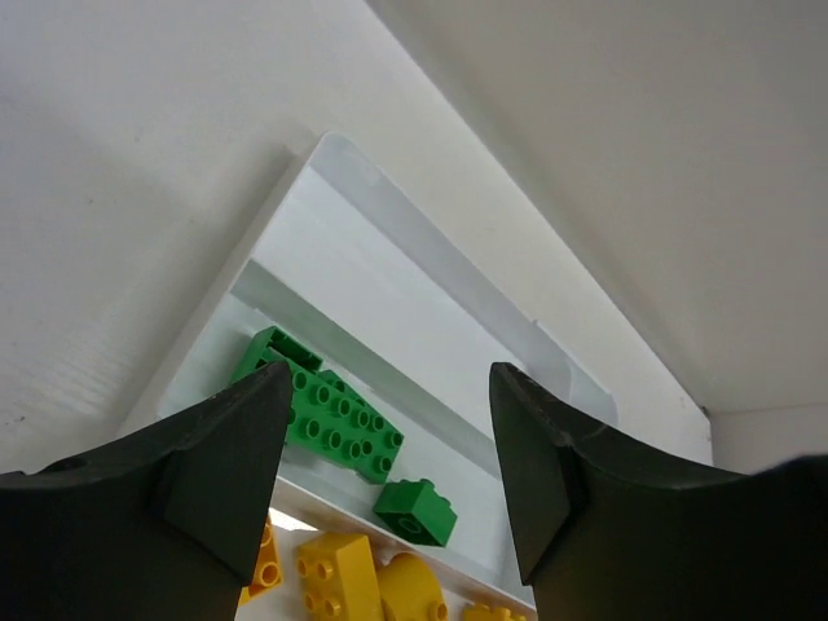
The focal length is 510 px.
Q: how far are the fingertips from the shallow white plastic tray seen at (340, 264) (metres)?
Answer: about 0.169m
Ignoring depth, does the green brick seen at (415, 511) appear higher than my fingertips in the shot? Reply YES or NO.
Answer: NO
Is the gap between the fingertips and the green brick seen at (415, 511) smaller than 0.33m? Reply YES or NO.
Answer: YES
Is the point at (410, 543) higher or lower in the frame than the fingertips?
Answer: lower
